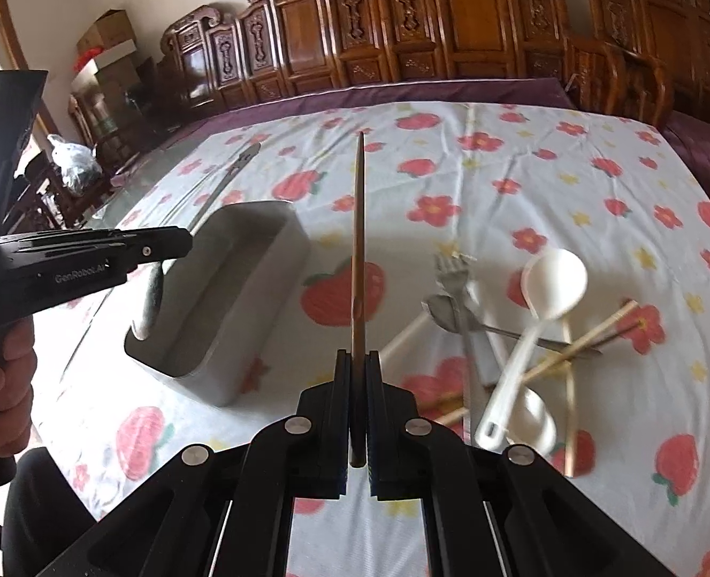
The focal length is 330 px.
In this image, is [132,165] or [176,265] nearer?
[176,265]

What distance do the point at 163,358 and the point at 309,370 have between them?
0.544 ft

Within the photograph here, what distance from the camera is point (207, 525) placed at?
5.0cm

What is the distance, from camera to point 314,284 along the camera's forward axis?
318mm

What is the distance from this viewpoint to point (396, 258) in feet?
1.03

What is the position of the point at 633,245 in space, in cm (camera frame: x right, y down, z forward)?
(28.6, -4.2, 24.8)

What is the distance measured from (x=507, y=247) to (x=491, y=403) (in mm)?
160

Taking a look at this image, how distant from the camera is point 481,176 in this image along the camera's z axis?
370 millimetres

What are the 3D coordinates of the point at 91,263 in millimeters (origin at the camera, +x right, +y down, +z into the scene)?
(-110, -10, 105)

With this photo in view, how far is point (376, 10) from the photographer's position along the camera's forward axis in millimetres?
924

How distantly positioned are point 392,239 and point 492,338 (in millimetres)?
148

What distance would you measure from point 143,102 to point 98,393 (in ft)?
5.92

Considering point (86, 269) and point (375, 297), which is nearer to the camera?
point (86, 269)

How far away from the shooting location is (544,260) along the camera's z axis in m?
0.25

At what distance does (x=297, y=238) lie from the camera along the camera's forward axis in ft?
1.05

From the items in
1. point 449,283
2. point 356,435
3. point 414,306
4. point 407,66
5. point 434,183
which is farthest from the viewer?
point 407,66

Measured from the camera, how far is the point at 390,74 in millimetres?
1078

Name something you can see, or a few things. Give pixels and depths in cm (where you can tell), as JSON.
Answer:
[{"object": "dark brown chopstick", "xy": [357, 241]}, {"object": "white spoon", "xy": [546, 316], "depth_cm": 22.9}, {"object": "tray", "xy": [230, 294]}, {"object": "fork", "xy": [458, 289], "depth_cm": 24.8}]
